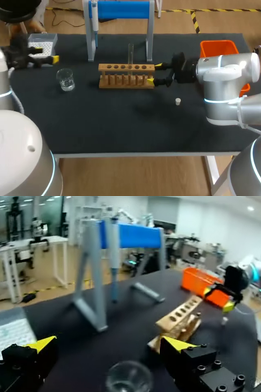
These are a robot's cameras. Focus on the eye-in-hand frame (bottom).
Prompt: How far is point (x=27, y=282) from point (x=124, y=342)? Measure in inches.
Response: It comes to 89.3 in.

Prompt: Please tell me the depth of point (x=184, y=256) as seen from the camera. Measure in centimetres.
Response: 397.2 cm from the camera.

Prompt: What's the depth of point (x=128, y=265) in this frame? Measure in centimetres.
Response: 326.8 cm.

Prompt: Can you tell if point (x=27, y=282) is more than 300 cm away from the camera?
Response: no

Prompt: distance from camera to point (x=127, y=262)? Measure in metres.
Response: 3.107 m or so.

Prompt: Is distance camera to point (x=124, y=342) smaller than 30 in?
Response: yes

